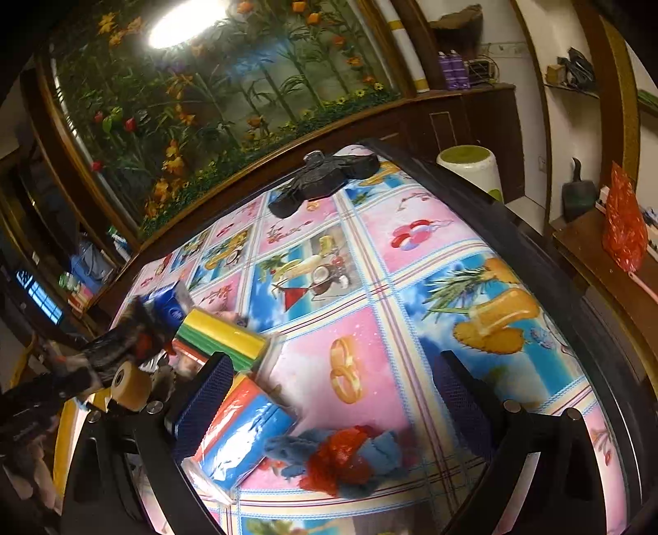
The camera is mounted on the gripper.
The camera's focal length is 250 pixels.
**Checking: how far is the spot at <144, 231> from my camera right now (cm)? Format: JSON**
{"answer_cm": 123.2}

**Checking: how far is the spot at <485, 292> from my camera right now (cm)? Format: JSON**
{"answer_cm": 15.4}

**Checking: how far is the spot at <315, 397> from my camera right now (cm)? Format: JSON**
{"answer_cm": 16.3}

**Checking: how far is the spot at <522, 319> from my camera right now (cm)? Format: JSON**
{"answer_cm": 12.6}

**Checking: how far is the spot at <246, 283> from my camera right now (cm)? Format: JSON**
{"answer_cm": 30.6}

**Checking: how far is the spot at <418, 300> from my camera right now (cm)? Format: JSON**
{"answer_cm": 17.9}

